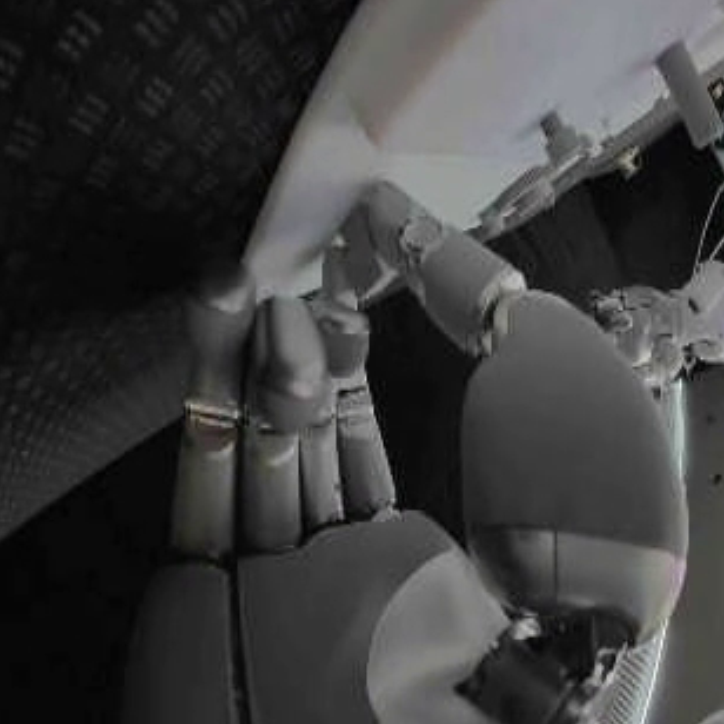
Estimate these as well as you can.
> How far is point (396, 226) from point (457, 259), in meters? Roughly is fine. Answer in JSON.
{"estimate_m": 0.02}
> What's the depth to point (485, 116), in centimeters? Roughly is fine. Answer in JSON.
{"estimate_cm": 7}
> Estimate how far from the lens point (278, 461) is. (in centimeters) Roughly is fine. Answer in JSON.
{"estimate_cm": 9}
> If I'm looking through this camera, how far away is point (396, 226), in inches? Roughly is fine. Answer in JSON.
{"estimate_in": 4}
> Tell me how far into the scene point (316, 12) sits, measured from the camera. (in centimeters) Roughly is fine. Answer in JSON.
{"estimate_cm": 4}
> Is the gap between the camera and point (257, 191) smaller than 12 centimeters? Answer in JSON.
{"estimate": true}
